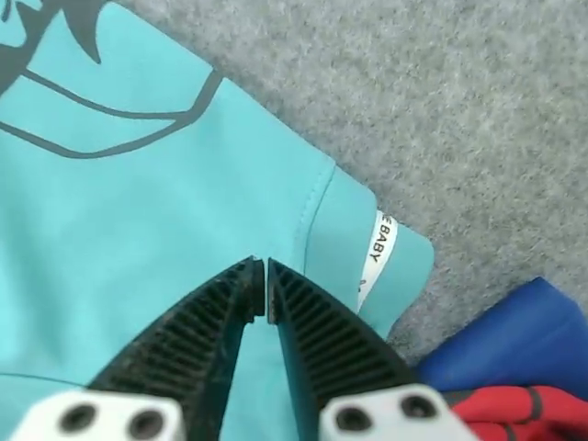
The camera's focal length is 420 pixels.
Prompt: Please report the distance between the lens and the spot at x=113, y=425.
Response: Depth: 7.1 centimetres.

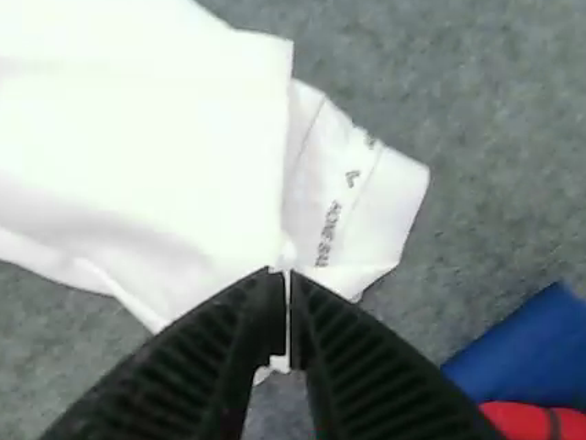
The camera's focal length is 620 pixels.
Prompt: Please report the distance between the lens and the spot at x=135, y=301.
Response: Depth: 21.1 centimetres.

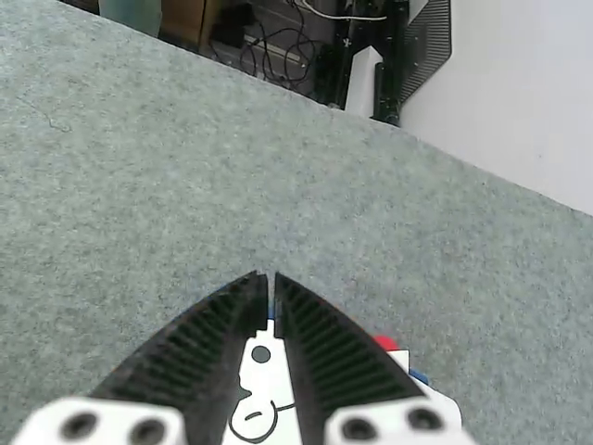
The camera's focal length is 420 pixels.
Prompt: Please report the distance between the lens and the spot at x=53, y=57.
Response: Depth: 33.9 centimetres.

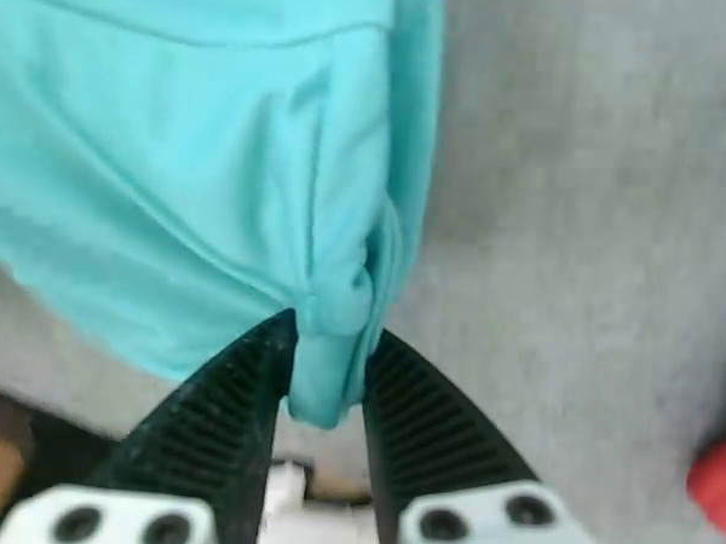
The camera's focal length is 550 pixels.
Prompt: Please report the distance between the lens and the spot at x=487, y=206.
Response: Depth: 16.6 centimetres.

